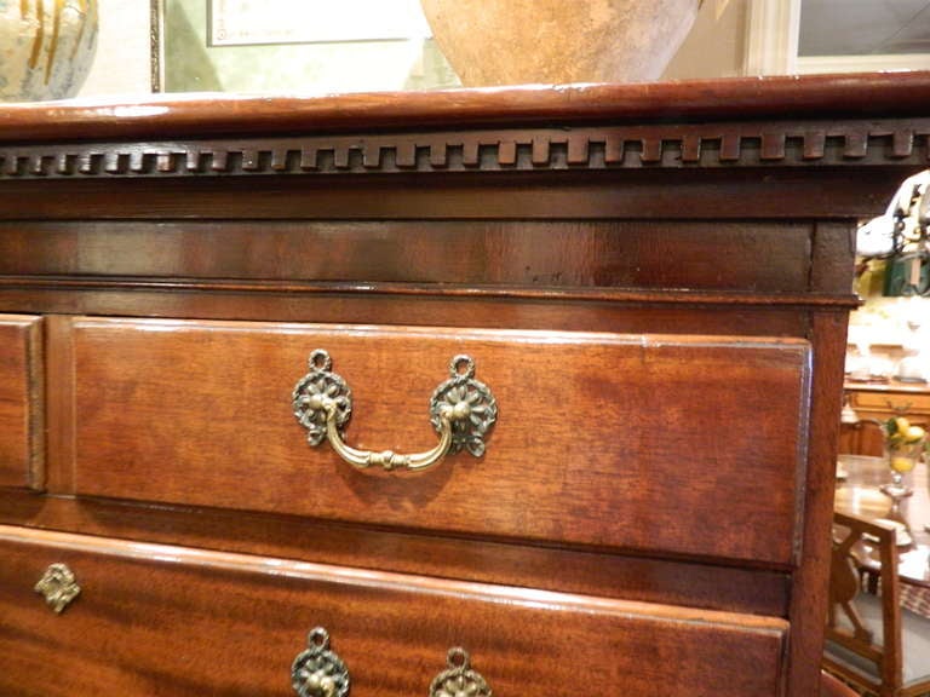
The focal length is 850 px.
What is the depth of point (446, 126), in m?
0.454
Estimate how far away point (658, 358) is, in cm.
45.9
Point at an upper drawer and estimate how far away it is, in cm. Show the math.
Location: (533, 470)
Edge pixels: (73, 403), (799, 451)
Size in the image = √((799 − 73)² + (451 − 403)²) = 728 px
Physical size ≈ 40.9 cm
Distance = focal length × physical size ÷ size in the image = 850 × 40.9 ÷ 728 = 47.8 cm
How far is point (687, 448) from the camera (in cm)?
45.7
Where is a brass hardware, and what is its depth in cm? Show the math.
Location: (447, 414)
Edge pixels: (294, 409), (495, 419)
Size in the image = √((495 − 294)² + (419 − 409)²) = 201 px
Physical size ≈ 11.3 cm
Distance = focal length × physical size ÷ size in the image = 850 × 11.3 ÷ 201 = 47.8 cm
